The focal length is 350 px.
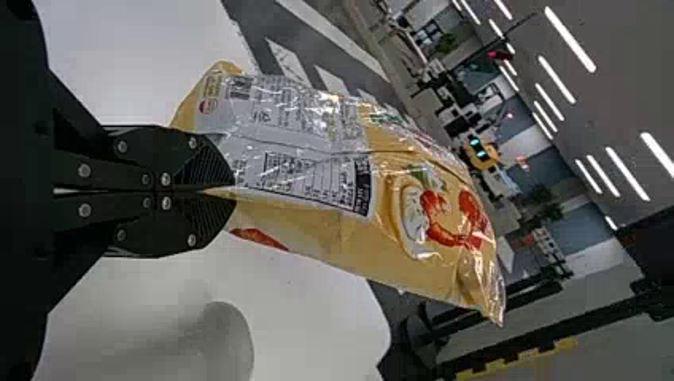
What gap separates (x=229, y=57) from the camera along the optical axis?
597 millimetres

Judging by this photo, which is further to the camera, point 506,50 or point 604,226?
point 604,226

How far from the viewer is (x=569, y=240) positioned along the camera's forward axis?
11.389 meters

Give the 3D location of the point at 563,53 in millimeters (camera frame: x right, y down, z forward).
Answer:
(3773, -2325, 5841)

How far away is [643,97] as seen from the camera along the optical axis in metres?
4.260

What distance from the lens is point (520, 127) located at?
1205.6 centimetres

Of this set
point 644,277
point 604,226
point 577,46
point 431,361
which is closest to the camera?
point 644,277

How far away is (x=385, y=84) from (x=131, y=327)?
6190mm

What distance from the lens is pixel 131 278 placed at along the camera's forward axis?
27.5 centimetres

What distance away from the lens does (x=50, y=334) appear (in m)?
0.219

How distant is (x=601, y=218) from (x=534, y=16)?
26.639ft

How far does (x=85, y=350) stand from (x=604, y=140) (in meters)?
8.409

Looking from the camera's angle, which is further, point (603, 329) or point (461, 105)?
point (461, 105)

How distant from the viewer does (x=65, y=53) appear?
1.120 ft

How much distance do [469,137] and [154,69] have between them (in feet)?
29.132

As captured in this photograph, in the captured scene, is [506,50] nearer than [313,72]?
No

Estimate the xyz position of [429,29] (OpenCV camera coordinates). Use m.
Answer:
(3.153, -5.769, 12.386)

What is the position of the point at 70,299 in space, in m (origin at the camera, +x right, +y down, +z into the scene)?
(-0.189, 0.077, 0.237)

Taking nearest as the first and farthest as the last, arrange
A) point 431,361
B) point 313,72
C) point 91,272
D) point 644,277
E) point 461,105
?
point 91,272 < point 644,277 < point 431,361 < point 313,72 < point 461,105

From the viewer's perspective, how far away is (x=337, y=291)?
1.588 ft

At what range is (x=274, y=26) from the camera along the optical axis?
3135 millimetres

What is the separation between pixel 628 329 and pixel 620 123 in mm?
5163

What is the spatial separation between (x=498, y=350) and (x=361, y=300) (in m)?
0.936
